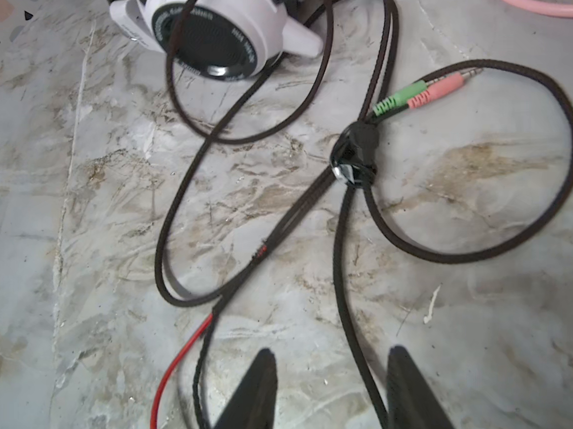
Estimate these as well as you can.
The gripper's vertical error to the pink plug seen at (x=436, y=89), expressed in its own frame, is 0.039 m up.
The camera sees the pink plug seen at (x=436, y=89) at a depth of 0.201 m.
In the left-right direction, the glossy black inline control seen at (x=353, y=157) is displaced from the claw by 0.015 m right.
Lining the jaws up with the green plug seen at (x=399, y=97) requires a translation of 0.044 m right and 0.034 m up.
For alignment with the pink plug seen at (x=436, y=89), the direction of travel is right.
